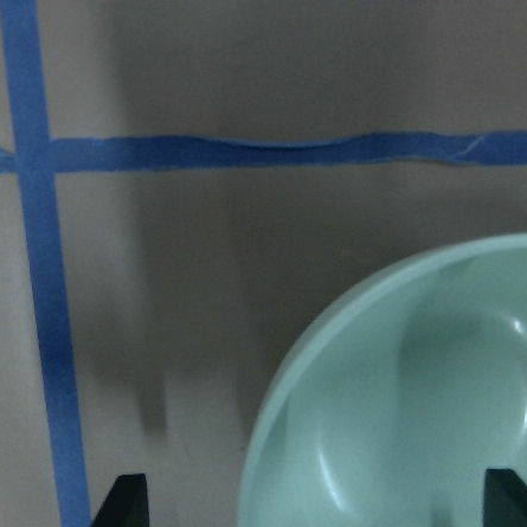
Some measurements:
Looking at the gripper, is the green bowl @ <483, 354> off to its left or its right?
right
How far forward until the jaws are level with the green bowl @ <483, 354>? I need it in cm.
2.5
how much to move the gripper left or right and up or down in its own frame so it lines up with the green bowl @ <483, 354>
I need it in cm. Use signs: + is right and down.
[5.8, -3.3]
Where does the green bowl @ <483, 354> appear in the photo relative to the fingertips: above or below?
above
